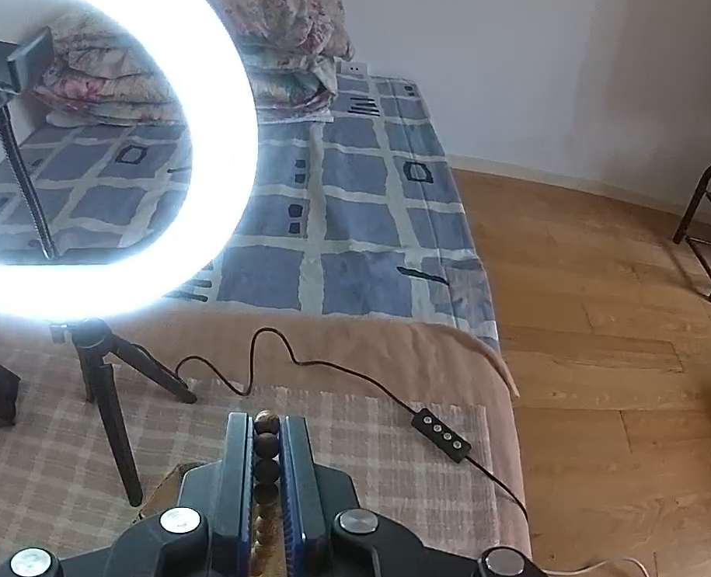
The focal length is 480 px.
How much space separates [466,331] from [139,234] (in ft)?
1.686

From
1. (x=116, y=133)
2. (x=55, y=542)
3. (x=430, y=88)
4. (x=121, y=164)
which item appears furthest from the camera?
(x=430, y=88)

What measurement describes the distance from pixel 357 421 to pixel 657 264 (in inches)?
56.41

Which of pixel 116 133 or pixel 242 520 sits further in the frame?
pixel 116 133

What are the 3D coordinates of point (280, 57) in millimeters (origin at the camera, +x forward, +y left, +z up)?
(925, 140, 494)

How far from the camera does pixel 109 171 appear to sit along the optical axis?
0.835 meters

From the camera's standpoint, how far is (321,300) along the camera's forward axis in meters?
0.639

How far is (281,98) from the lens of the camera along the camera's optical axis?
1005 millimetres

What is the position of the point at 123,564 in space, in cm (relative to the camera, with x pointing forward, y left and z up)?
(5.8, 3.4, -4.3)

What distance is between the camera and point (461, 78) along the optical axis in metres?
1.454

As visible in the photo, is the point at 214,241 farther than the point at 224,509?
Yes

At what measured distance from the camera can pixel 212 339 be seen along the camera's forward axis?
0.546 meters

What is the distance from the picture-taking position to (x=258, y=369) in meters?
0.525

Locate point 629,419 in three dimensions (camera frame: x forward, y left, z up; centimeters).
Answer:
(94.7, -65.0, -28.7)

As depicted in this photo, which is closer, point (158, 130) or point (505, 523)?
point (505, 523)

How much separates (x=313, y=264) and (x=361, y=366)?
0.674 feet

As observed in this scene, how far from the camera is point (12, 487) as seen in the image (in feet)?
1.186

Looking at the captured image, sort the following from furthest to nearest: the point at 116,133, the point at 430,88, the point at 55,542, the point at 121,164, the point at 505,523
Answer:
the point at 430,88 → the point at 116,133 → the point at 121,164 → the point at 505,523 → the point at 55,542

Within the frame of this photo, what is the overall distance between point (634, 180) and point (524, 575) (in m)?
2.004

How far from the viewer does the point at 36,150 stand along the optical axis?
2.941 ft

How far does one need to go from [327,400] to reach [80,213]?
1.812ft

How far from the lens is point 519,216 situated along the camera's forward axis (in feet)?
4.875

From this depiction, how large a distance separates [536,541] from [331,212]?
688 mm
